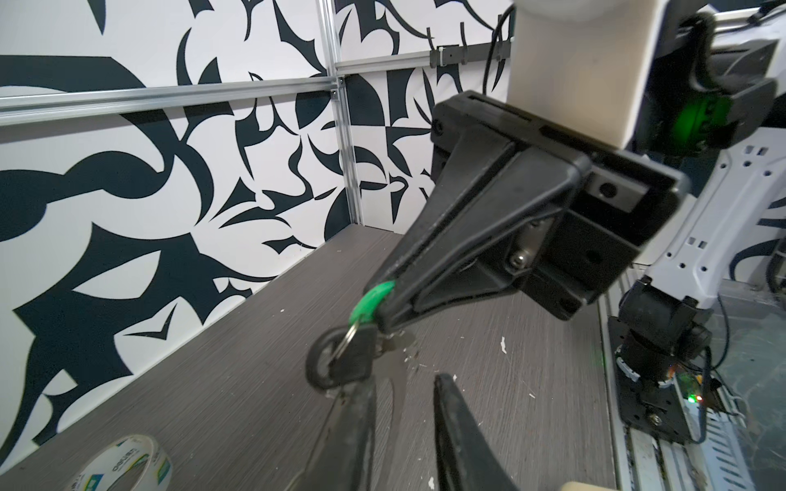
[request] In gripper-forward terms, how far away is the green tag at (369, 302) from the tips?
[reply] 8 millimeters ahead.
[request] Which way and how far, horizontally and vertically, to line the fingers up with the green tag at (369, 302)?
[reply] 10 millimeters to the left and 31 millimeters up, roughly.
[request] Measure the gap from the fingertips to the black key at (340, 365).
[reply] Roughly 24 millimeters.
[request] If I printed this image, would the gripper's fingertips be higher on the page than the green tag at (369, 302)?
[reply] No.
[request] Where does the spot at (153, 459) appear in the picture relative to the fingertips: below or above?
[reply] In the picture, the spot at (153, 459) is below the fingertips.
